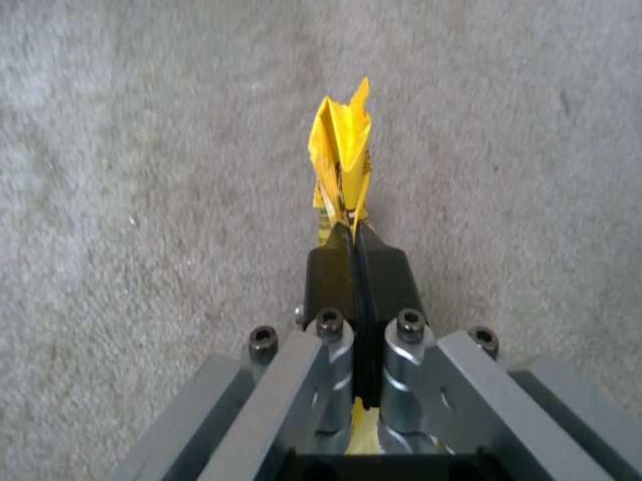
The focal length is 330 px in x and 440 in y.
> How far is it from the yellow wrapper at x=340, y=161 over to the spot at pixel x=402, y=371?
That's roughly 2.9 inches.
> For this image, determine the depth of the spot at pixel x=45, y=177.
6.5 inches or so.
